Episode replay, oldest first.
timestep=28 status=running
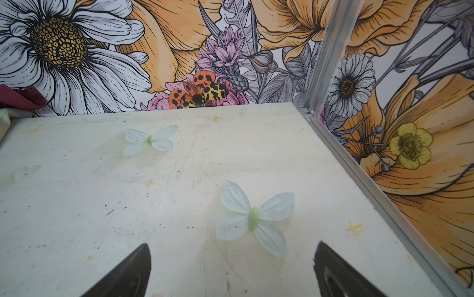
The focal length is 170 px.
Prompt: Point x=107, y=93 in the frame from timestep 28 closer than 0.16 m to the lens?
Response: No

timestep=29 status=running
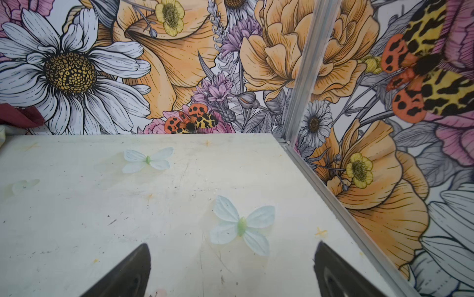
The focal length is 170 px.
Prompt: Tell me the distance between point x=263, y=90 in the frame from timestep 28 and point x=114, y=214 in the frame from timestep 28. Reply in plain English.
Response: ~0.403 m

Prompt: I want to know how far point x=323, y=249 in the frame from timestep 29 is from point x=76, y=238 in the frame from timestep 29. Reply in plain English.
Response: I get 0.290 m.

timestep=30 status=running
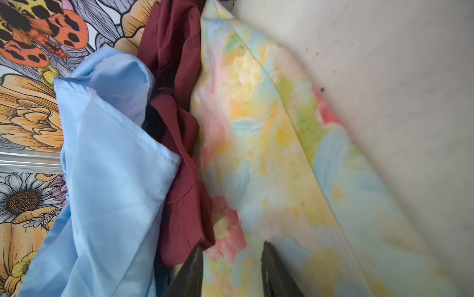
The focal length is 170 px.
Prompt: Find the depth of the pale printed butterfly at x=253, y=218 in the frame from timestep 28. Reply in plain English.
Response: That's 0.213 m.

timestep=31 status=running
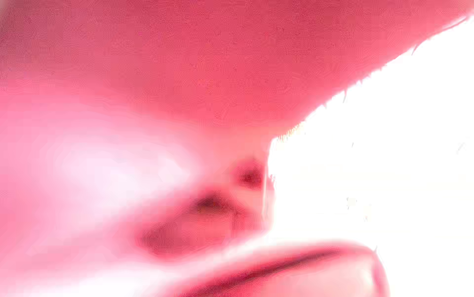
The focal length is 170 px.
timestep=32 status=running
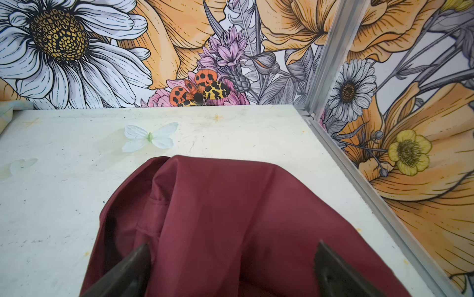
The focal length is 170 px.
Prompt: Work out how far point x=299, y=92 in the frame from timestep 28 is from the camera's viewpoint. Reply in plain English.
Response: Approximately 0.455 m.

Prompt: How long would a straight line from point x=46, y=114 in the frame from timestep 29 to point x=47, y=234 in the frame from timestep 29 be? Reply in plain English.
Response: ~0.339 m

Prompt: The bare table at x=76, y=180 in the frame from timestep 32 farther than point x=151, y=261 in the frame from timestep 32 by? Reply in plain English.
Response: Just about 0.152 m.

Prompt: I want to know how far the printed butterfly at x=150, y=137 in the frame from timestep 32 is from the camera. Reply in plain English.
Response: Its depth is about 0.320 m.

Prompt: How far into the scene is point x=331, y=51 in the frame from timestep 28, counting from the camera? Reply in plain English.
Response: It's roughly 0.377 m from the lens.

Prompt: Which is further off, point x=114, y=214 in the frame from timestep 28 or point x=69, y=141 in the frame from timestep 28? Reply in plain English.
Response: That's point x=69, y=141 in the frame from timestep 28.

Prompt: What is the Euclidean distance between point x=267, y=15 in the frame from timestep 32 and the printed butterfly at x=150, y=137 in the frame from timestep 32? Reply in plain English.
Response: It's about 0.328 m.

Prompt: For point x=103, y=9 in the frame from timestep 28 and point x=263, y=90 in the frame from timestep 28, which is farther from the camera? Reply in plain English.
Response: It's point x=263, y=90 in the frame from timestep 28.

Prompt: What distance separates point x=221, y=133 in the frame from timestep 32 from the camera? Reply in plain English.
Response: Maybe 0.337 m.

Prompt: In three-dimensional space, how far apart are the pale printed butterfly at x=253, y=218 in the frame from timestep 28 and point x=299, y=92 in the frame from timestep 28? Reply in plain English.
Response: Best guess: 0.376 m.

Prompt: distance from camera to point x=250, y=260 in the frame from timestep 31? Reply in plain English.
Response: 0.106 m.

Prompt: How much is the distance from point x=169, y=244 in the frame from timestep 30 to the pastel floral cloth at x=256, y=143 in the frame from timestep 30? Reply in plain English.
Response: That's roughly 0.087 m.

